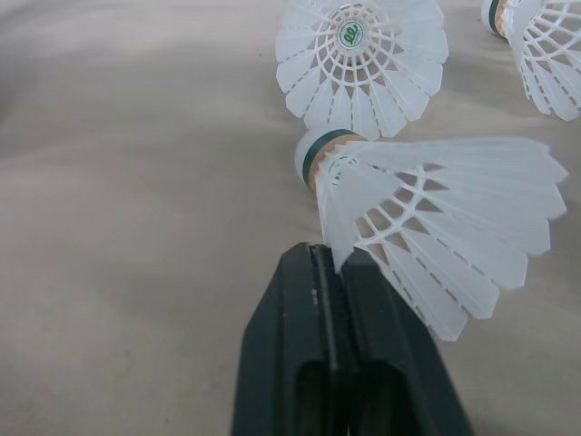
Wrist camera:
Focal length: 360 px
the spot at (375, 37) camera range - 15.2 centimetres.
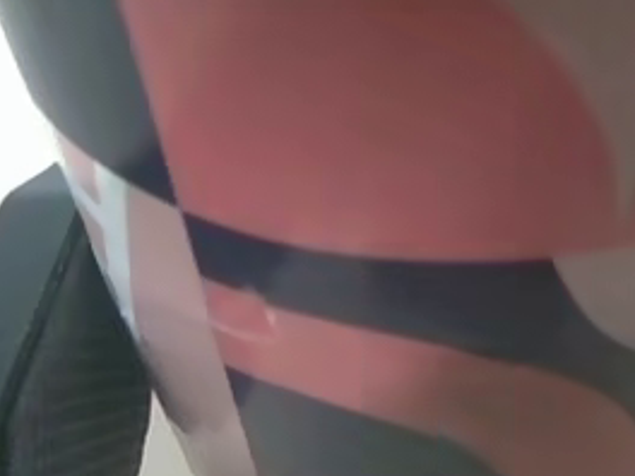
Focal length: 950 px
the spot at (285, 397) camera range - 6.2 centimetres.
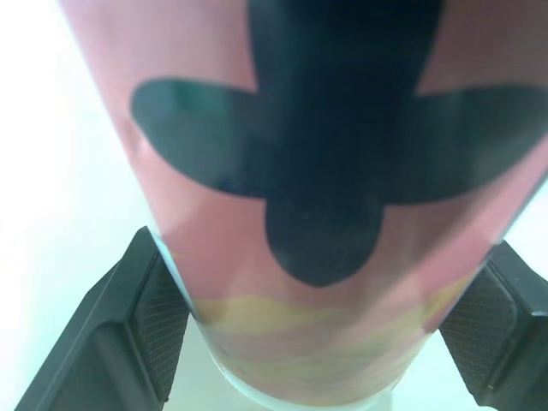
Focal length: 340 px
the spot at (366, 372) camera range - 6.6 centimetres.
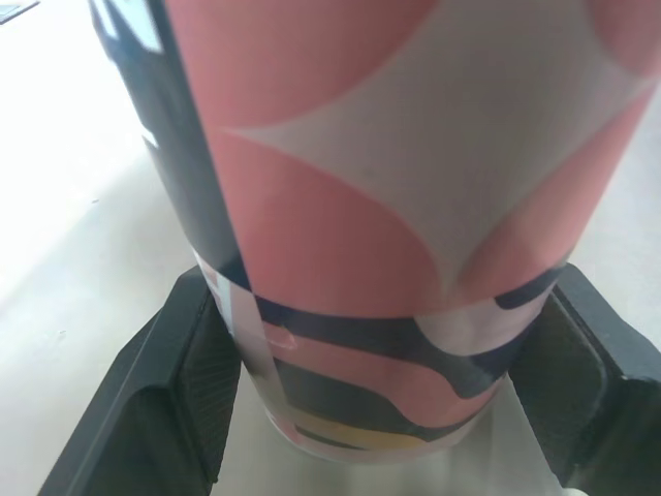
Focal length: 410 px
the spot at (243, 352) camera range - 6.8 centimetres.
